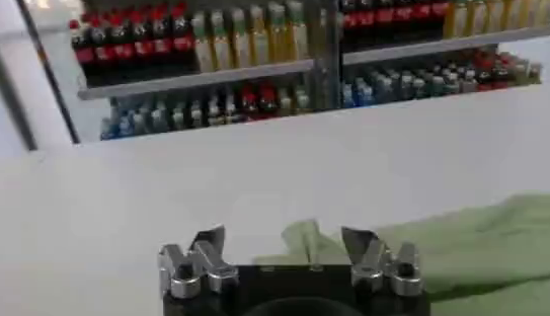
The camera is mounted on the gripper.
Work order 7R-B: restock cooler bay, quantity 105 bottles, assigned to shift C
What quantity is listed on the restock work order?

The work order lists 105 bottles.

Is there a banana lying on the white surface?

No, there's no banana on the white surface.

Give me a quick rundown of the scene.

A dark gripper with two metallic jaws is over a white surface, with a crumpled green fabric item on the right. Behind it are shelves stocked with rows of bottles, some dark with red labels and others yellowish.

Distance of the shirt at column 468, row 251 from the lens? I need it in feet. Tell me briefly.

Around 1.0 feet.

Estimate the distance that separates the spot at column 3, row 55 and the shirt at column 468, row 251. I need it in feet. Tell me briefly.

Around 7.1 feet, point to point.

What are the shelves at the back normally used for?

Storing and displaying goods

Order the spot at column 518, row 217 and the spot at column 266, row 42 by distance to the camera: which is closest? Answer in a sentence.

The spot at column 518, row 217 is the nearer one.

